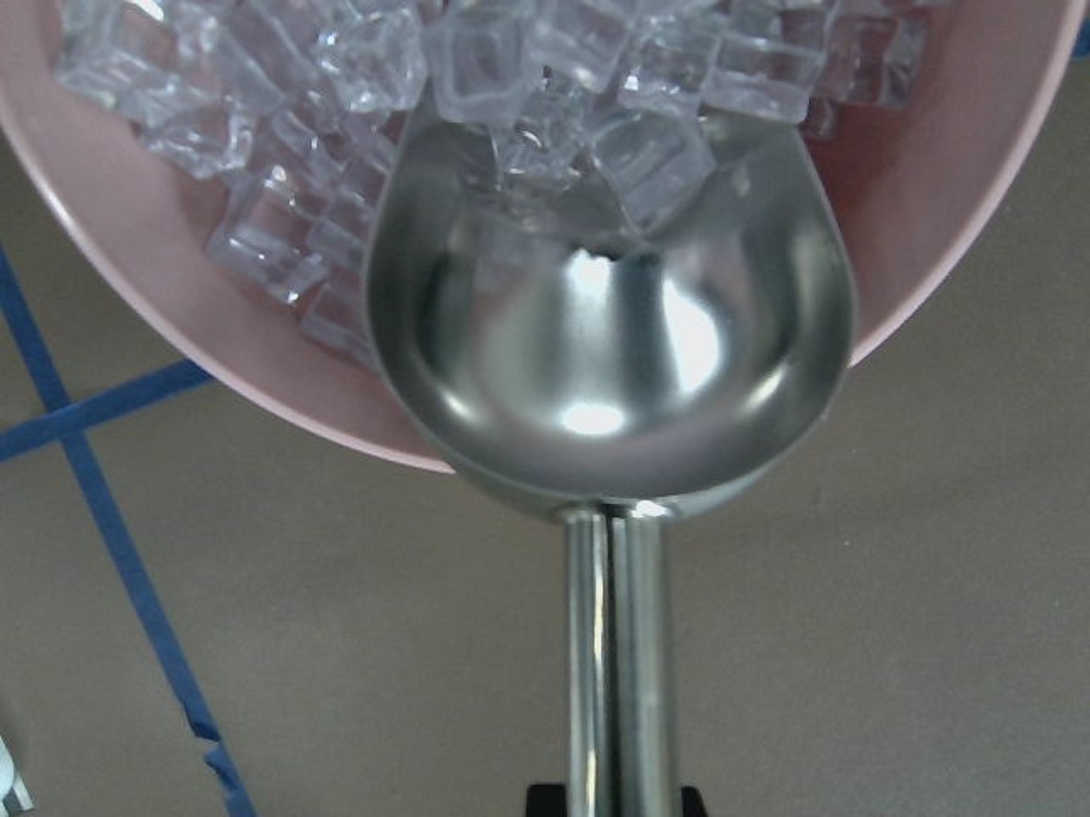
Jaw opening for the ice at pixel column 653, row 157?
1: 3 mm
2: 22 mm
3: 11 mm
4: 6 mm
2: 22 mm
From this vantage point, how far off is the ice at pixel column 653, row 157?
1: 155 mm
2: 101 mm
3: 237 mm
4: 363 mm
1: 155 mm
